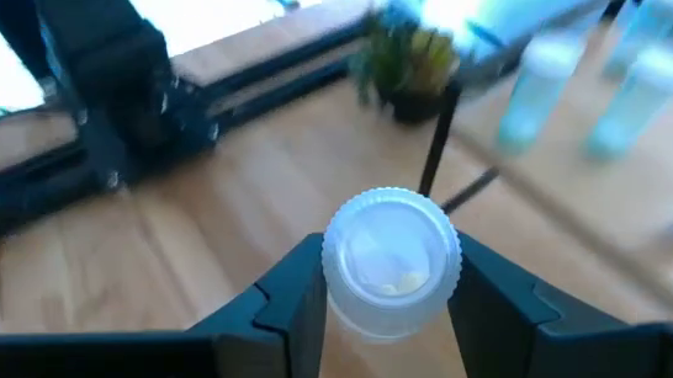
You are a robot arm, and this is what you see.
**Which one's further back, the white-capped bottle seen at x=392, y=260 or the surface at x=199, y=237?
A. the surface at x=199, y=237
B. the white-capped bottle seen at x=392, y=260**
A

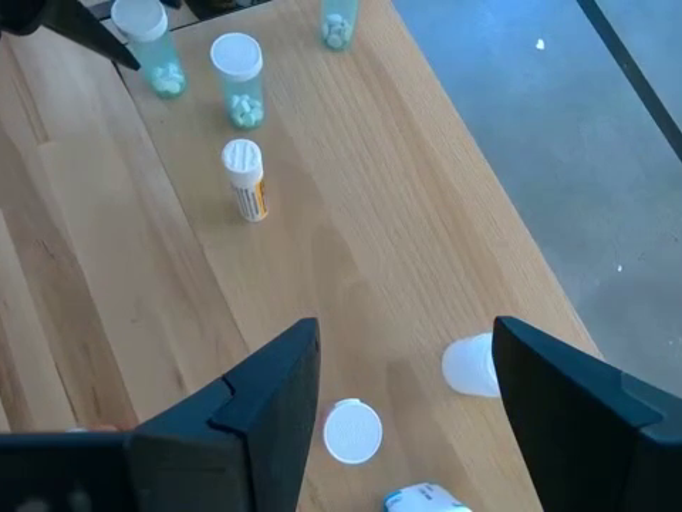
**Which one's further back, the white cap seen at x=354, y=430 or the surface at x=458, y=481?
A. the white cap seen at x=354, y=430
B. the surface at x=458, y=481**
B

